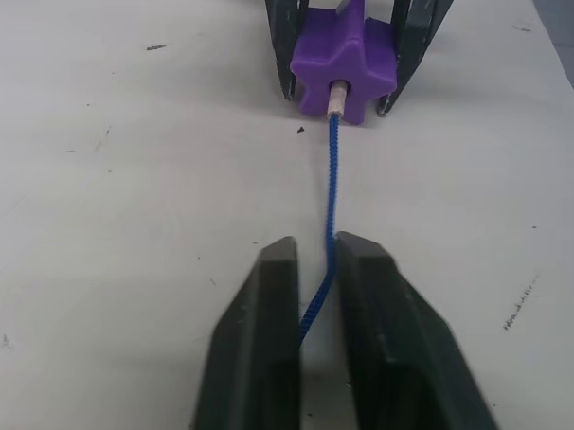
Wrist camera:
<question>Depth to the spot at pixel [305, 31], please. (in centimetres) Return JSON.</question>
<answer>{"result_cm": 11.4}</answer>
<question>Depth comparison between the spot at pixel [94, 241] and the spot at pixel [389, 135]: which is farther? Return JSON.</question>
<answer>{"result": "spot at pixel [389, 135]"}</answer>
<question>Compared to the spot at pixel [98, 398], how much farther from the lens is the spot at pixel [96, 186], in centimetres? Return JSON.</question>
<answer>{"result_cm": 2.9}</answer>
